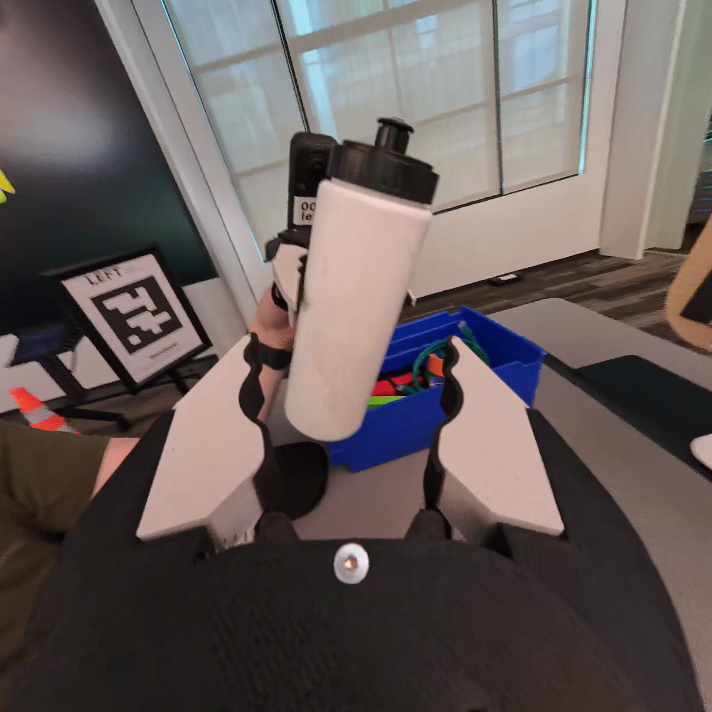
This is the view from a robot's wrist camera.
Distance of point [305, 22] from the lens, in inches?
Relative to the camera, point [305, 22] sits at a depth of 83.2 in.
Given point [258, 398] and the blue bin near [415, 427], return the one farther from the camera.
Of point [258, 398] and the blue bin near [415, 427], the one farther from the camera is the blue bin near [415, 427].
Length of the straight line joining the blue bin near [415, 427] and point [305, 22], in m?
distance from the blue bin near [415, 427] to point [305, 22] is roughly 3.034 m
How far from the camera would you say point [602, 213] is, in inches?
From the viewpoint of this photo, point [602, 213] is 109.4 in away.
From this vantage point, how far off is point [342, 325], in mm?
From the viewpoint of this photo, point [342, 325] is 191 mm away.
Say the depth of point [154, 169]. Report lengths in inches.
The camera sees point [154, 169] at a depth of 44.3 in.
